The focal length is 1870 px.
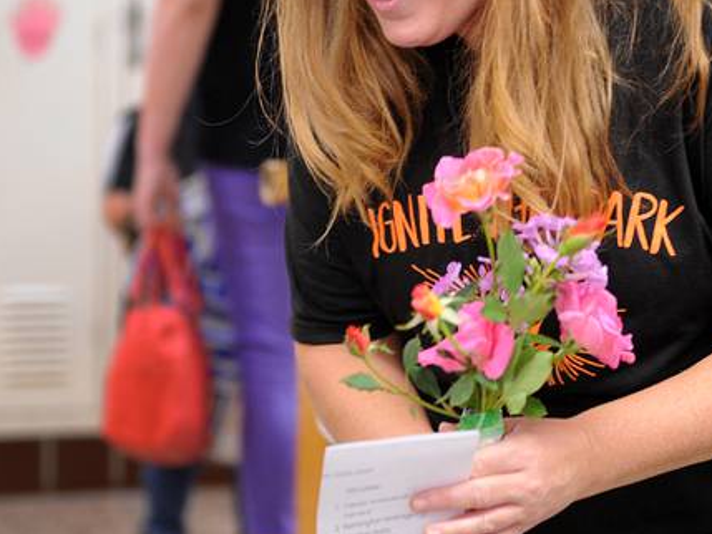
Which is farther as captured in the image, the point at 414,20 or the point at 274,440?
the point at 274,440

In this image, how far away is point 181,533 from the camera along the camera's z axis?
13.8ft

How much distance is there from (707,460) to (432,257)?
0.96 ft

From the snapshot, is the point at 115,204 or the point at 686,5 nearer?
the point at 686,5

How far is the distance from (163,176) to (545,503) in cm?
224

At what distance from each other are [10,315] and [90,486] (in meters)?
0.53

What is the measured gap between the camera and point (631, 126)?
5.22 ft

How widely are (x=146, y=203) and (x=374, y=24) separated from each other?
6.47 ft

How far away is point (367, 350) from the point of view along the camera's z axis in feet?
5.01

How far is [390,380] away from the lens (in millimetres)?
1679

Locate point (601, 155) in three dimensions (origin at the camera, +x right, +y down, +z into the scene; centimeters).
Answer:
(21, -10, 159)

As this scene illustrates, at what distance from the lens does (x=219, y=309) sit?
3751 millimetres

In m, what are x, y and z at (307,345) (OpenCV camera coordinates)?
(-0.05, 0.08, 1.78)

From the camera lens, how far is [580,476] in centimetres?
150

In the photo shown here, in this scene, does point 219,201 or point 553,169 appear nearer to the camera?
point 553,169

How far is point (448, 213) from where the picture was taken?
4.68 ft

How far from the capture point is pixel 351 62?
172 centimetres

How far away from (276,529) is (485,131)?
208 centimetres

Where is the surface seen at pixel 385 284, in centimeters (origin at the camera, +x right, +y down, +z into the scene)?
(3, 2, 170)

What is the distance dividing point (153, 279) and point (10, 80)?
1.17 m

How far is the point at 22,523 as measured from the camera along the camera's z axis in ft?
15.5
